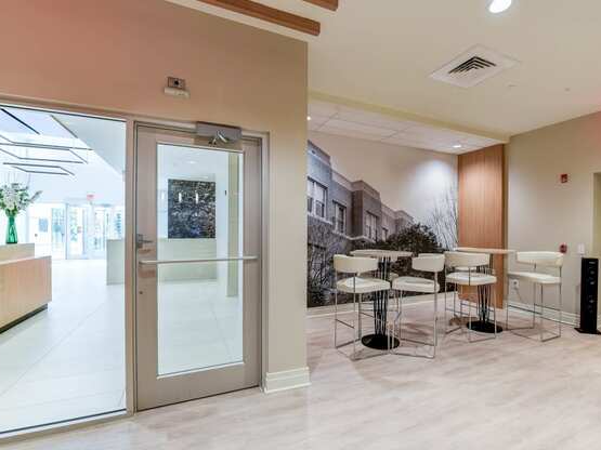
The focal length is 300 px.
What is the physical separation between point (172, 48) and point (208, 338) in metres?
2.31

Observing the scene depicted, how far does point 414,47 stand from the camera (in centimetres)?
281

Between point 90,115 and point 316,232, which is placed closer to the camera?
point 90,115

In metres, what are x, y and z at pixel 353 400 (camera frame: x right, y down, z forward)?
(0.43, 1.40, 2.40)

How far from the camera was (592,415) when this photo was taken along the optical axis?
6.92 feet

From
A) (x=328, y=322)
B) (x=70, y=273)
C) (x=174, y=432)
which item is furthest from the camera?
(x=70, y=273)

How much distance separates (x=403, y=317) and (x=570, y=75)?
3.69 metres

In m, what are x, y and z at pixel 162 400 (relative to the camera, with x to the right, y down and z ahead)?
(-1.04, 1.35, 2.40)

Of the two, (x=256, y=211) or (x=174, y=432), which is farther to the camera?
(x=256, y=211)

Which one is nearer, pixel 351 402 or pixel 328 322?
pixel 351 402

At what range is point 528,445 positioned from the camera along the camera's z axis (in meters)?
1.83

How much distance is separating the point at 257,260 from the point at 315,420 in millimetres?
1296

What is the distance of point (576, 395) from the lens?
7.80ft

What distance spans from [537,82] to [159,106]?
3.97 meters

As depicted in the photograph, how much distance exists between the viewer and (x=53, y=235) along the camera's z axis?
1155cm

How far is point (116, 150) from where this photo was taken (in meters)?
6.11

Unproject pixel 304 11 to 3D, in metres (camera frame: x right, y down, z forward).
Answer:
(0.04, -1.69, 2.41)

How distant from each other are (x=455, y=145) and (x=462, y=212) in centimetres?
135

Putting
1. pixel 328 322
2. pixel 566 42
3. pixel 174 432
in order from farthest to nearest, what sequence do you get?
pixel 328 322 → pixel 566 42 → pixel 174 432

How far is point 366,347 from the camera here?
348 cm

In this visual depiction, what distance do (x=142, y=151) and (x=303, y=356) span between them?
2124mm

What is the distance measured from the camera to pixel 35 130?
5.02 m

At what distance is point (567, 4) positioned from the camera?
217 centimetres
